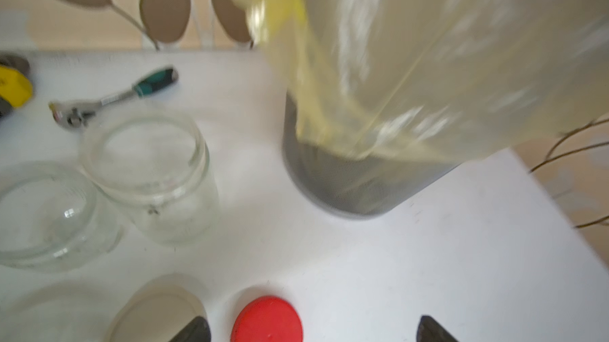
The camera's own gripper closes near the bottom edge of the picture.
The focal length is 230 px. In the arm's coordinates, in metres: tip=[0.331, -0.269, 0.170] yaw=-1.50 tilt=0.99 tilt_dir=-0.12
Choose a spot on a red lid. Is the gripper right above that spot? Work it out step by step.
Red lid: at (266, 337)
Spot straight below the gripper: (273, 329)
Offset right in the image ≈ -0.006 m
Offset up in the image ≈ -0.006 m
Image right, in the arm's axes = (cos(yaw), sin(yaw)) = (cos(-1.50), sin(-1.50)) = (0.071, -0.997)
Image up, in the arm's axes = (-sin(yaw), cos(yaw)) = (0.997, 0.071)
Move = offset right × image right + offset up × image up = -0.006 × (0.071, -0.997) + (-0.006) × (0.997, 0.071) = (-0.006, 0.006) m
New position = tip + move = (0.331, -0.269) + (-0.006, 0.006) = (0.325, -0.263) m
Length of the move = √((-0.006)² + 0.006²) = 0.008 m
Lined up (within 0.02 m)? 0.008 < 0.02, so yes
